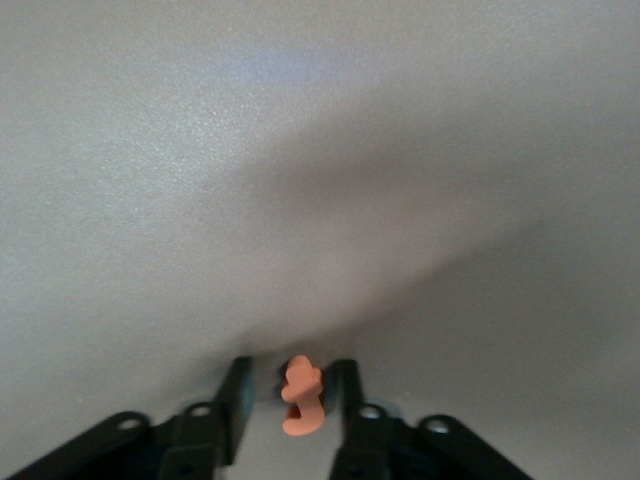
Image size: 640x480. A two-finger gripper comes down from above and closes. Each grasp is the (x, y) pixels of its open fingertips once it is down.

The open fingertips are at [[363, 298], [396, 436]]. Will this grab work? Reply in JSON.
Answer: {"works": false, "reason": "misses"}

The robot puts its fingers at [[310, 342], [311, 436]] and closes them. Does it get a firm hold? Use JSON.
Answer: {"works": true}

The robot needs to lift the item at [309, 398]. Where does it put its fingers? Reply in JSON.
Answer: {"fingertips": [[257, 391], [350, 389]]}

